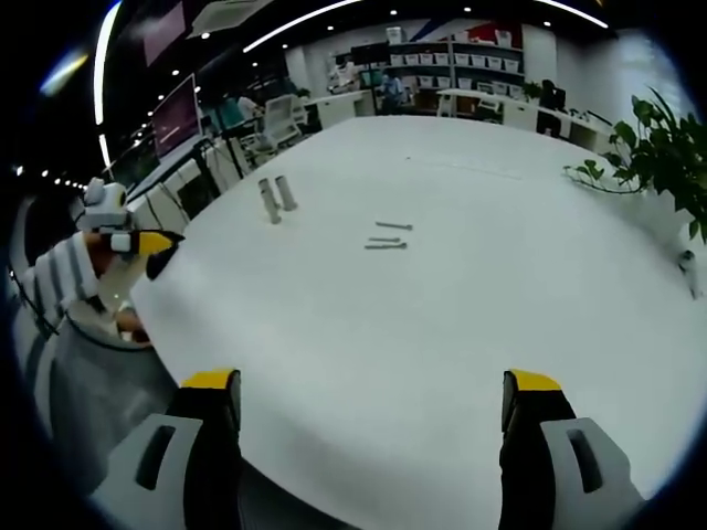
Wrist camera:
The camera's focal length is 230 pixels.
Which is the more distant of the spot at <559, 310> and the spot at <339, 72>? Answer in a sentence.
=> That's the spot at <339, 72>.
please estimate depth for the spot at <268, 82>
Give it in metres. Tell me briefly.
=> 3.94 m, roughly.
Tell me which of the spot at <222, 207> and the spot at <496, 276> is more distant from the lens. Answer in a sentence.
=> My answer is the spot at <222, 207>.
What's the camera's distance to the spot at <463, 110> (metres)? Tell me briefly.
=> Maybe 3.44 m.
I want to know how far the spot at <339, 72> is from the spot at <440, 262>. Give it in metres. Tell me briefly.
=> Looks like 4.80 m.
From the viewpoint of this shot, is the spot at <440, 262> under 0.4 m away?
=> Yes
